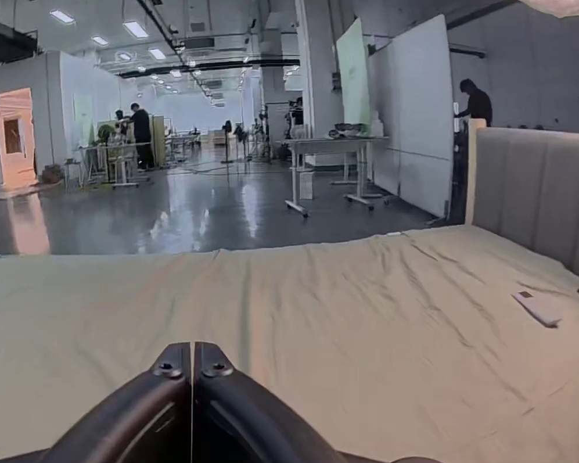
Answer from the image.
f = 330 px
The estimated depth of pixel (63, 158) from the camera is 556 cm.
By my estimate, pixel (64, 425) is 32 cm from the camera.
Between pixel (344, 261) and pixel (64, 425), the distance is 76 cm.
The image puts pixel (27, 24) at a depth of 455 cm.
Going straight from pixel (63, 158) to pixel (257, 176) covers 410 cm.
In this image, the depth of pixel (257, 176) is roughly 564 cm.
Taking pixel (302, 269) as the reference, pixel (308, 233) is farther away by 194 cm.
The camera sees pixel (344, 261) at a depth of 92 cm.
